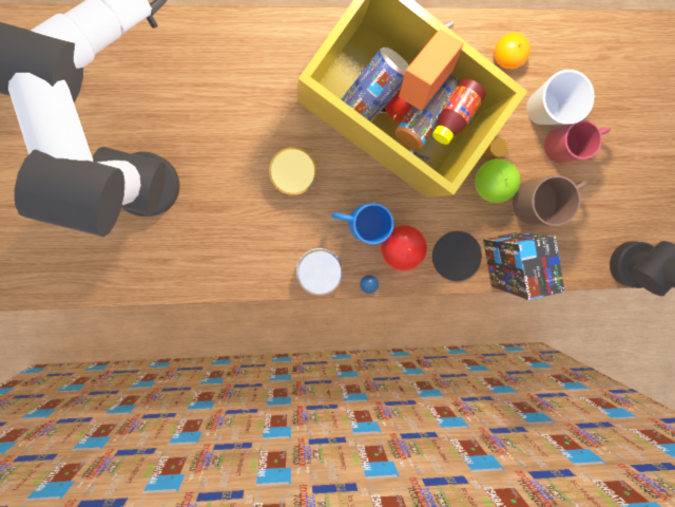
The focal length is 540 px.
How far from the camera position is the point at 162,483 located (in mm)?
896

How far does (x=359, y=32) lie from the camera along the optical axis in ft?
3.218

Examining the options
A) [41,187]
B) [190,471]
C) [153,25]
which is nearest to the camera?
[41,187]

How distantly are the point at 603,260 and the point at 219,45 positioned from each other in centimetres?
83.6

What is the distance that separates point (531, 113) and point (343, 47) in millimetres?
370

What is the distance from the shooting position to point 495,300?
175.1 cm

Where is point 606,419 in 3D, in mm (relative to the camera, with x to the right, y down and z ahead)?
(562, 346, 1119)

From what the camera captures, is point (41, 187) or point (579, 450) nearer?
point (41, 187)

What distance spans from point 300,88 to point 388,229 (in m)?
0.282

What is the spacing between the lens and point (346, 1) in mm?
1639

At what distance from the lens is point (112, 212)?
0.669m

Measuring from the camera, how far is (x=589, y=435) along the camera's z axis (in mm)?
1044

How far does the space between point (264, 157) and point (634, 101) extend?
72.1 cm

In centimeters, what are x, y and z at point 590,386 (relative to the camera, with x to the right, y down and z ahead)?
(62.7, 32.8, 133.1)

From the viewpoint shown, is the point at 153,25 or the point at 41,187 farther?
the point at 153,25

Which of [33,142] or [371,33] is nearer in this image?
[33,142]

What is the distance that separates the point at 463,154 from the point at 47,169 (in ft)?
2.036

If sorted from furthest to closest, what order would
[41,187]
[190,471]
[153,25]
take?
[190,471] → [153,25] → [41,187]

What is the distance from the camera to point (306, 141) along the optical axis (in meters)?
0.990

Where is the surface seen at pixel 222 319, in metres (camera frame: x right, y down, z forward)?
(-0.361, 0.206, 1.679)

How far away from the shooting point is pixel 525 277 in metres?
0.876

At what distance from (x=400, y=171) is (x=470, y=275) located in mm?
249

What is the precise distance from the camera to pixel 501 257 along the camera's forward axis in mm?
957
